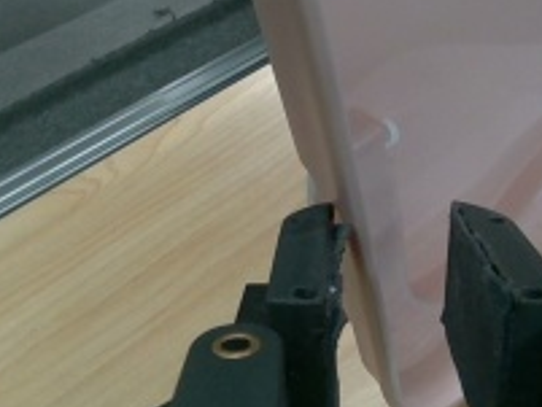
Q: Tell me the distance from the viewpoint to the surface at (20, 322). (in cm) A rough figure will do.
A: 34
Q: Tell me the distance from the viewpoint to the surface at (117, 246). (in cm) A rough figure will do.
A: 37
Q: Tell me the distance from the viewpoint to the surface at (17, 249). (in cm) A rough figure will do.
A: 37
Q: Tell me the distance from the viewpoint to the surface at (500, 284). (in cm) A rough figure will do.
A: 7
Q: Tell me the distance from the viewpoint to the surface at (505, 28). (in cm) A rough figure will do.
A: 15
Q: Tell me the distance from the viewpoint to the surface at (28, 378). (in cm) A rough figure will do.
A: 32
